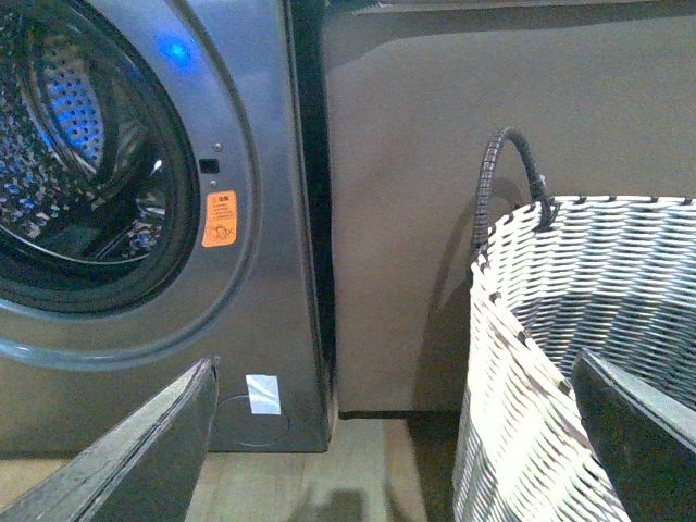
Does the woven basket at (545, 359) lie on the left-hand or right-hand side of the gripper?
Right.
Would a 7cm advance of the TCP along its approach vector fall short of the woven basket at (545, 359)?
Yes.
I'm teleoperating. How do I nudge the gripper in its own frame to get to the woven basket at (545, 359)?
Right: 9.3cm, then down: 8.3cm, then forward: 9.3cm.
